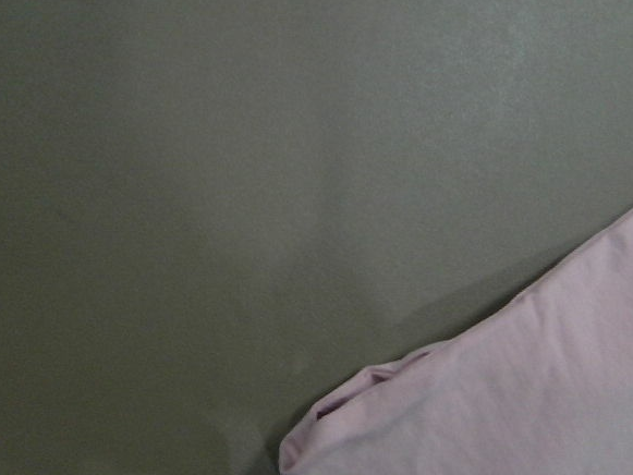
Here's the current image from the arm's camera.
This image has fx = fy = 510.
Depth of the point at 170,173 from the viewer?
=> I'd say 16 cm.
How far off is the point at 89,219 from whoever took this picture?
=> 15 cm or so.
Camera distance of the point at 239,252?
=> About 16 cm from the camera.
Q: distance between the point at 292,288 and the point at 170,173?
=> I get 5 cm.
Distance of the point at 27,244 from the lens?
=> 15 cm, roughly.
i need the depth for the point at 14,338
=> Its depth is about 15 cm.
